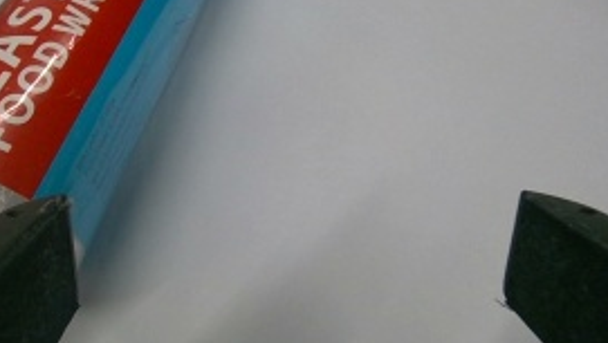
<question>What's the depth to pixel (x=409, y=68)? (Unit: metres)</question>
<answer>0.209 m, roughly.</answer>
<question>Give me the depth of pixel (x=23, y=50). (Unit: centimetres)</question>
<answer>Somewhere near 12.7 cm.</answer>
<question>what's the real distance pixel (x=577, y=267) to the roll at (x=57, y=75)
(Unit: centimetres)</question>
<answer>Best guess: 12.7 cm.</answer>
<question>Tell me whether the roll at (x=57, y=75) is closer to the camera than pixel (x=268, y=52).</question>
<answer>Yes</answer>
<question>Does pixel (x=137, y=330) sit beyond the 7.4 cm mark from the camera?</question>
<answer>Yes</answer>
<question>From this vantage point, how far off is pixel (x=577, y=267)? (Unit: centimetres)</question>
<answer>8.2 cm from the camera.</answer>
